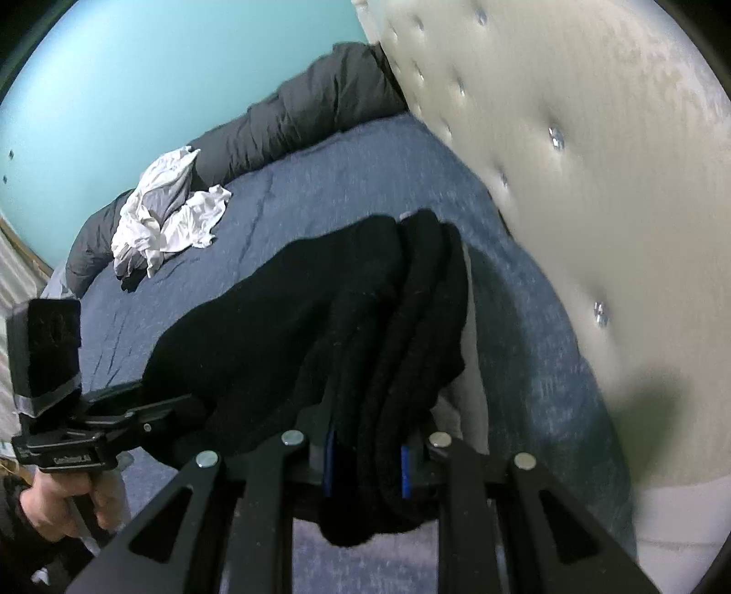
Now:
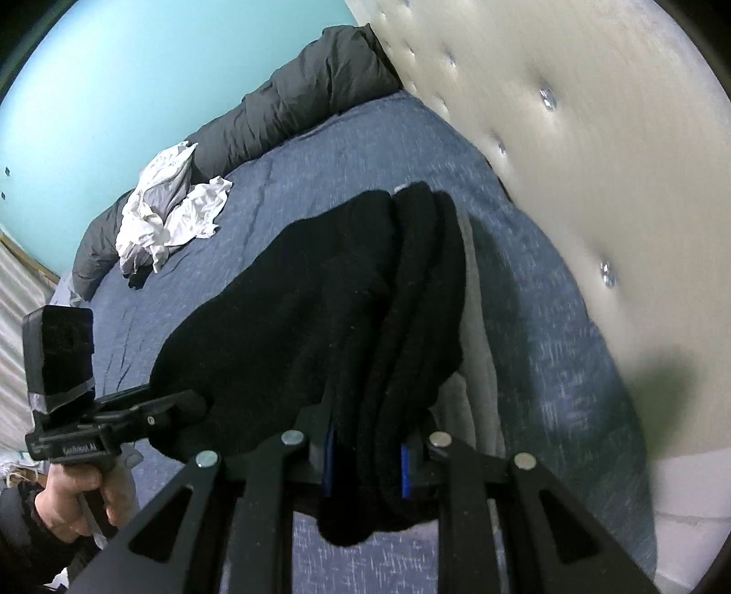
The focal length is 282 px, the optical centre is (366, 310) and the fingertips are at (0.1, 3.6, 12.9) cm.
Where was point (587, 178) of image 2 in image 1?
[588, 220]
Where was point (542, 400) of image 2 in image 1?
[531, 434]
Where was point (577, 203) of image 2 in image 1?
[576, 243]
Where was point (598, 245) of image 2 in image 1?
[593, 285]
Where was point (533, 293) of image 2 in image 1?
[526, 329]
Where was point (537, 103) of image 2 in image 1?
[545, 141]
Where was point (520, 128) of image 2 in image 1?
[524, 163]
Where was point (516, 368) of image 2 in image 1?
[505, 403]
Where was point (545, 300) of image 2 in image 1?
[538, 336]
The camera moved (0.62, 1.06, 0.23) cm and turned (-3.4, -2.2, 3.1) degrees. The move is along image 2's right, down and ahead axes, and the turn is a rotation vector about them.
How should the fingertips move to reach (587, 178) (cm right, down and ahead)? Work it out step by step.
In image 1: (588, 220)
Lens distortion: too large to triangulate
Depth by eye ≈ 13.2 cm
Right of the camera ≈ 15.2 cm
Down from the camera ≈ -9.1 cm
From the fingertips = (right, down, depth) - fingertips = (15.2, -9.1, 13.2) - (0.1, 3.6, 12.9) = (15.1, -12.7, 0.3) cm
Between the fingers? no
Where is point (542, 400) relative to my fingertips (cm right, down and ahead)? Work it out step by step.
In image 1: (531, 434)
Lens distortion: too large to triangulate
Depth by eye ≈ 16.5 cm
Right of the camera ≈ 12.6 cm
Down from the camera ≈ 6.4 cm
From the fingertips = (right, down, depth) - fingertips = (12.6, 6.4, 16.5) - (0.1, 3.6, 12.9) = (12.5, 2.8, 3.6) cm
Between the fingers? no
